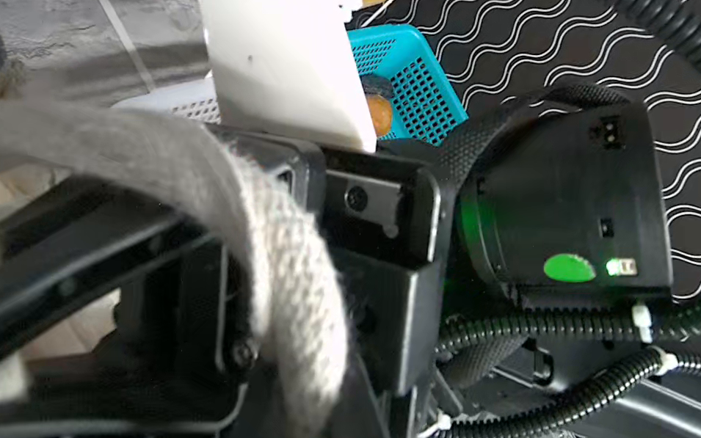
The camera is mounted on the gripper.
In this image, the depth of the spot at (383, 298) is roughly 11 centimetres.
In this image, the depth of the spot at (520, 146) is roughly 17 centimetres.
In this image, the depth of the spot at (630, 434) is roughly 24 centimetres.
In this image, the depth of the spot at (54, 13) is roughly 51 centimetres.
